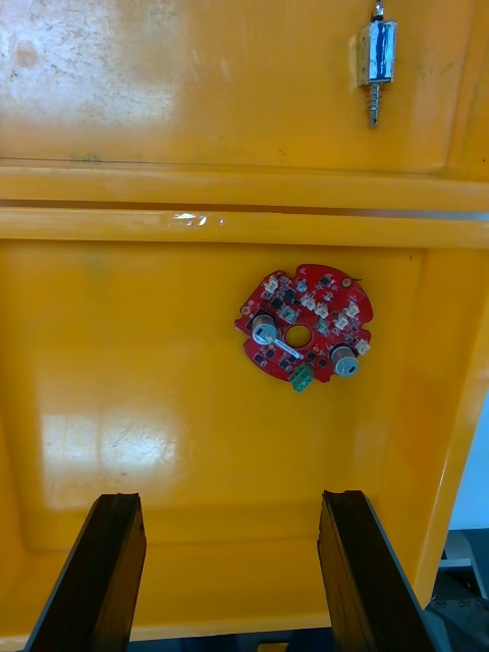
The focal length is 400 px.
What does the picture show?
A robot gripper's two dark fingers are over a yellow-orange tray holding a round circuit board, with a small metal part in the section above.
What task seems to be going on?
The gripper seems to be getting ready to pick up a circuit board from a tray.
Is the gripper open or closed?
The gripper is open.
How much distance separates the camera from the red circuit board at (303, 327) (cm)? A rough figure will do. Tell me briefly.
In camera coordinates, the red circuit board at (303, 327) has a depth of 28 centimetres.
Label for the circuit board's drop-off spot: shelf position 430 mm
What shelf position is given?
430 mm
